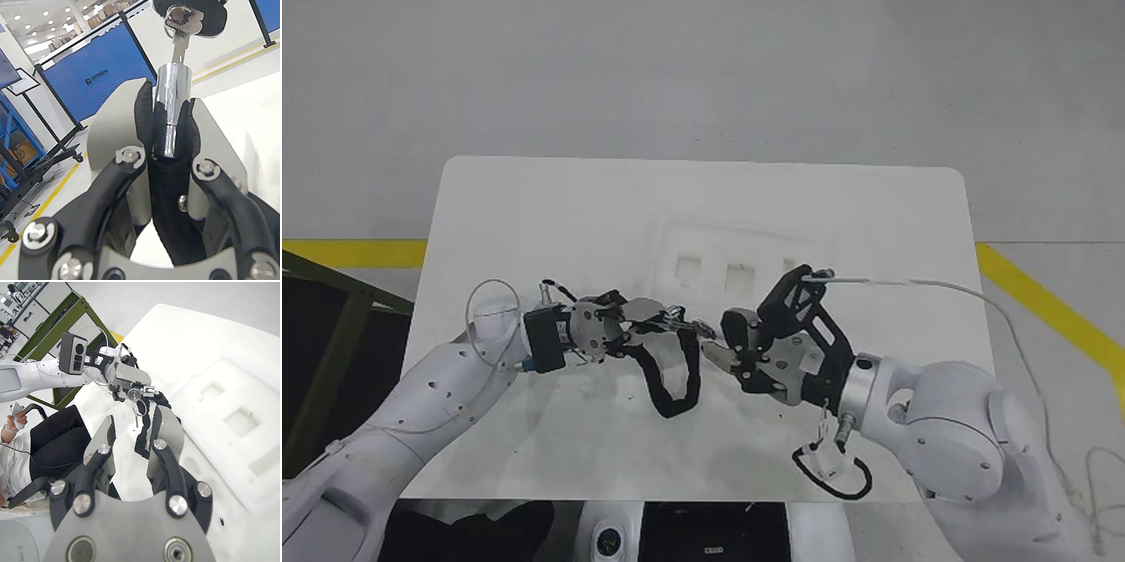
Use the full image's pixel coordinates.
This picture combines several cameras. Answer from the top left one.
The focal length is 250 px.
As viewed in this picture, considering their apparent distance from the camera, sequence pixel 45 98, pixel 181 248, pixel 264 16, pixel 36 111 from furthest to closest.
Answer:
pixel 45 98, pixel 36 111, pixel 264 16, pixel 181 248

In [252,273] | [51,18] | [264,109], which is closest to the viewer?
[252,273]

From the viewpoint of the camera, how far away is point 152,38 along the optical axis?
9.993 ft

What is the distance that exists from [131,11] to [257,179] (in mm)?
3190

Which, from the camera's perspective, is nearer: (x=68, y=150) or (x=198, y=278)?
(x=198, y=278)

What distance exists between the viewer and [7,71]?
2629 millimetres

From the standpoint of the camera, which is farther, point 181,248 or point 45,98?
point 45,98

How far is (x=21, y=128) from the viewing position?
3287 millimetres

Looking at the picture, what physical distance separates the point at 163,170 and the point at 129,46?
10.853 feet

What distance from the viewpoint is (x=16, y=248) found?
6.427 ft

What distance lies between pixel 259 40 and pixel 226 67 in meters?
0.513

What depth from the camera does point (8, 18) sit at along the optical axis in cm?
485.7

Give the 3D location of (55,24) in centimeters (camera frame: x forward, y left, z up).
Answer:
(548.4, 190.1, 256.0)

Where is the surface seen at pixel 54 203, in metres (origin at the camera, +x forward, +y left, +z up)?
(2.270, 0.712, -0.521)

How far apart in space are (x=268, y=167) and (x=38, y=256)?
34.0cm

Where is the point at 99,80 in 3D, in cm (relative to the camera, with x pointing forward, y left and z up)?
(359.1, 58.1, 84.7)

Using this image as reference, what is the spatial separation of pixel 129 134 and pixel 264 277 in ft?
0.220

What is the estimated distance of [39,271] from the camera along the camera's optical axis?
2.83 inches

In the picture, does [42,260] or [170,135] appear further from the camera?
[170,135]

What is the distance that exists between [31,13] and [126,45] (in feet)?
10.914

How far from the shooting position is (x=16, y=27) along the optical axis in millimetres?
4845

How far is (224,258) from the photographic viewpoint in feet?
0.219

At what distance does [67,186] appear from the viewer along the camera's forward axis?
8.034 feet
